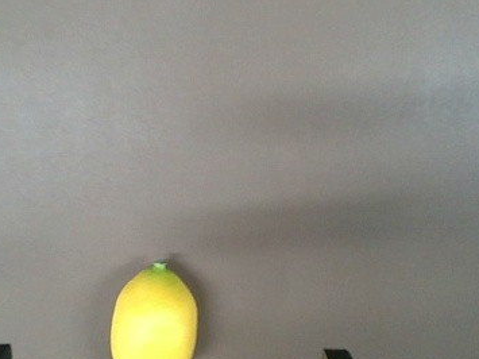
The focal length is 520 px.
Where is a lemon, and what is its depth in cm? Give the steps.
Location: (153, 329)
Opposite edges: (111, 325), (196, 325)
Apparent span = 196 - 111 = 85 px
True span ~ 5.9 cm
Depth = focal length * true span / apparent span = 520 * 5.9 / 85 = 36.1 cm
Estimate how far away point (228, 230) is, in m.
0.404
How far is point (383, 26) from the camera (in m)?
0.389
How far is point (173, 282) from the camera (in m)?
0.367
